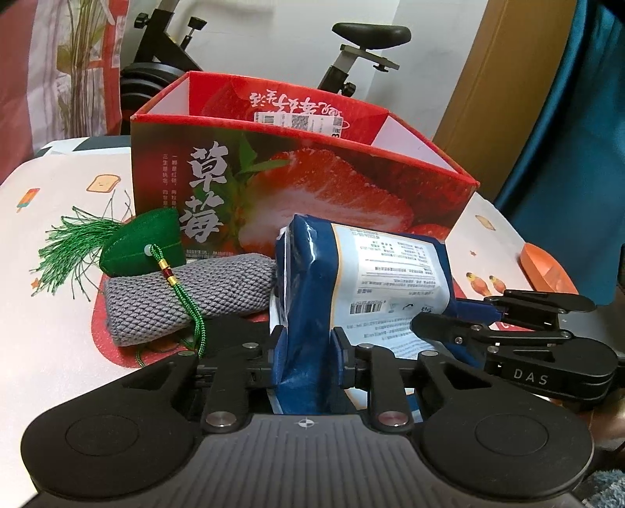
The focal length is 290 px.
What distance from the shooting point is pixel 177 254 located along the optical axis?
7.90 inches

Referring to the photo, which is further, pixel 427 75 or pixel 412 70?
pixel 412 70

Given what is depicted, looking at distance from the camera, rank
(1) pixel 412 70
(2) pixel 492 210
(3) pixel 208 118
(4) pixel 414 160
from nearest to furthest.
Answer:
(3) pixel 208 118, (4) pixel 414 160, (2) pixel 492 210, (1) pixel 412 70

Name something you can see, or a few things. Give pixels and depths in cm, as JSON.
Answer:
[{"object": "soft blue package", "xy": [375, 281], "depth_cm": 16.7}, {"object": "green tasselled sachet", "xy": [143, 241], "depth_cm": 17.7}, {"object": "rolled grey towel", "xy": [146, 307], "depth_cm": 15.7}, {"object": "red strawberry box", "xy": [297, 188], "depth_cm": 21.9}]

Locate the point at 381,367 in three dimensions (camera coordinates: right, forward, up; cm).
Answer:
(2.4, 8.8, -3.4)

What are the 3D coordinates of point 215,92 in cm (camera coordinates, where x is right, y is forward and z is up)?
(-12.6, 33.5, 23.3)

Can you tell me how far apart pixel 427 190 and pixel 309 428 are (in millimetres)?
235

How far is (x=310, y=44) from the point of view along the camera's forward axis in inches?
35.76

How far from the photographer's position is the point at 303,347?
149 millimetres

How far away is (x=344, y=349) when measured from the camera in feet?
0.379

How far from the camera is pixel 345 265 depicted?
160 millimetres

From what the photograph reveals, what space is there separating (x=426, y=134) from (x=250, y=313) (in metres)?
0.790

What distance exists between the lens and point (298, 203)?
0.229m

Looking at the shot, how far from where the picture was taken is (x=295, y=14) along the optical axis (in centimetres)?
80.8

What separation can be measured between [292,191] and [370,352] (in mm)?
150

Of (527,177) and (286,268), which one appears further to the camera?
(527,177)

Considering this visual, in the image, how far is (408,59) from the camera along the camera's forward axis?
812 millimetres

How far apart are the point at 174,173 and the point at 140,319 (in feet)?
0.345
